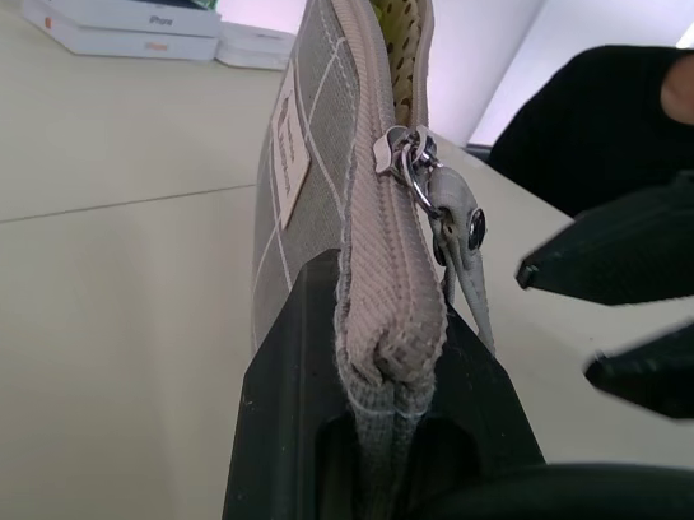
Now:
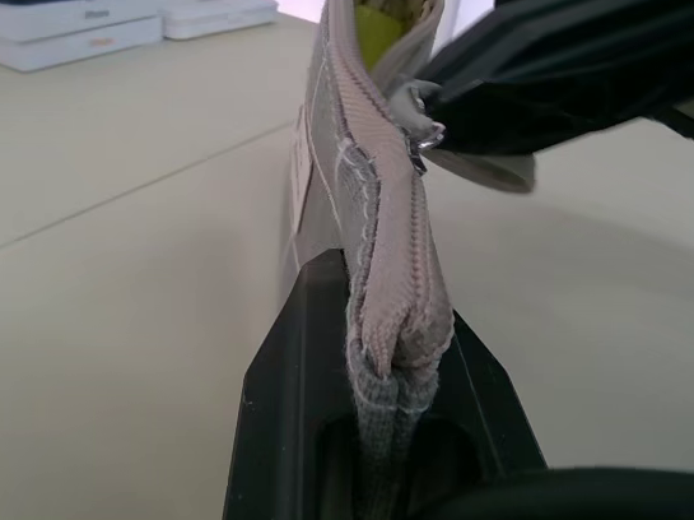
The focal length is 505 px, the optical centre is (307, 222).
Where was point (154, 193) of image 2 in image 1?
[174, 207]
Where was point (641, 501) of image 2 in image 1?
on the gripper
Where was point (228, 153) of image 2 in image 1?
[253, 188]
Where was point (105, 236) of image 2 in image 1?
[116, 237]
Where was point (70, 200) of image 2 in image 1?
[90, 192]
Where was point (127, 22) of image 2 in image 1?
[186, 35]
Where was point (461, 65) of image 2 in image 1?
moved
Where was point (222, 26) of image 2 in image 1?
[271, 64]
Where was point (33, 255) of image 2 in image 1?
[41, 237]
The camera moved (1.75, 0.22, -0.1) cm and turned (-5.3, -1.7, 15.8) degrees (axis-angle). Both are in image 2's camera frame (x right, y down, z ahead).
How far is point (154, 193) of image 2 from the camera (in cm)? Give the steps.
Match in image 1: (174, 207)
Lens distortion: small
Corrected for the turn = (174, 207) rotated by (5.3, 1.7, -15.8) degrees = (184, 196)
Parallax in x = 184 − 154 = 30 px
Pixels from centre = 184 − 307 = -123 px
Depth = (focal length × move right − pixels from centre × move ahead) ÷ parallax = (505 × 1.75 − (-123) × (-0.1)) ÷ 30 = (883.75 − 12.3) ÷ 30 = 871.45 ÷ 30 = 29.0 cm
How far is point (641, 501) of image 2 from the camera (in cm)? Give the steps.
Match in image 1: it moves with the camera, so can't triangulate
Estimated depth ≈ 4.5 cm
